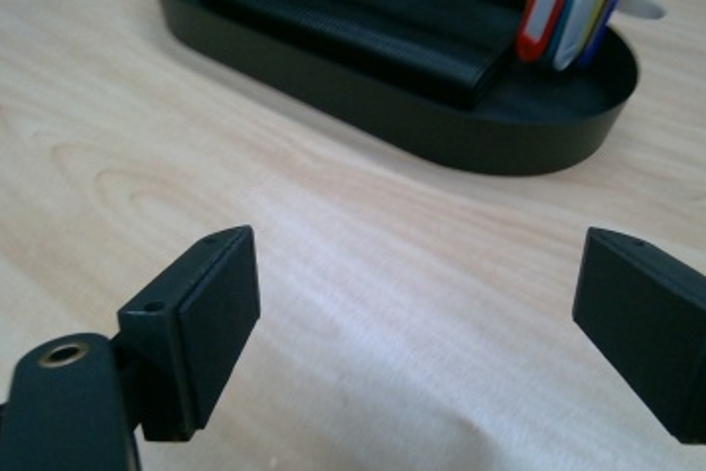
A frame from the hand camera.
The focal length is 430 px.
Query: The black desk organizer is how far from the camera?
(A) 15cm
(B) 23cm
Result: B
